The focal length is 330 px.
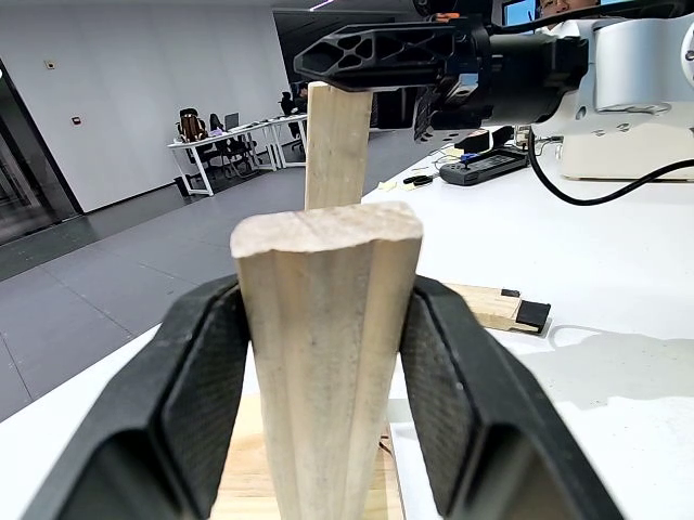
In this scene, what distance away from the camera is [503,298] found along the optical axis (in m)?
0.353

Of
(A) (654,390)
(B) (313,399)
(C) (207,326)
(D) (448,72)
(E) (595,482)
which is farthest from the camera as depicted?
(A) (654,390)

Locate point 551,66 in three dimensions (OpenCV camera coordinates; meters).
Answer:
(0.113, -0.112, 0.178)

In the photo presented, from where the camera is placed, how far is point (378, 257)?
0.234ft

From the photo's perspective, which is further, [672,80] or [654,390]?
[654,390]

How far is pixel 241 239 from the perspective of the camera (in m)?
0.074

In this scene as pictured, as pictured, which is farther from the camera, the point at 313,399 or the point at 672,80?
the point at 672,80

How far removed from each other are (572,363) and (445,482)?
29.4 cm

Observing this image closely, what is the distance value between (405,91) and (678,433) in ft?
0.954

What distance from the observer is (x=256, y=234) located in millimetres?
75

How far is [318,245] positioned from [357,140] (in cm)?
12.7

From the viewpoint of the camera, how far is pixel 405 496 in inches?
8.80

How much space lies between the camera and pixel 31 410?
1.243 ft

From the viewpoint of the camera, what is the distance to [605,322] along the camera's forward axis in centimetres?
32.4

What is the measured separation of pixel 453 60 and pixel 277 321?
157mm

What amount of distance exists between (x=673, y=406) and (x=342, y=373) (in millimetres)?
295

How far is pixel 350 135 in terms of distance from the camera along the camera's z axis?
0.176 meters

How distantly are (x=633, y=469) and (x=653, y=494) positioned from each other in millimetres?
16

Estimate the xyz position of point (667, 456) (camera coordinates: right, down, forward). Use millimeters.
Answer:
(212, 120, 210)

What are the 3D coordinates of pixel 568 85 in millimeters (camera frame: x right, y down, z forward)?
(128, -106, 185)

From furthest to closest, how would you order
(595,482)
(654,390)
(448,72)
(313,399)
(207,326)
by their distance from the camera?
(654,390)
(448,72)
(313,399)
(207,326)
(595,482)

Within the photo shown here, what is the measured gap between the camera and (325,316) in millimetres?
76

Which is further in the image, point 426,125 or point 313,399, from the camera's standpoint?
point 426,125
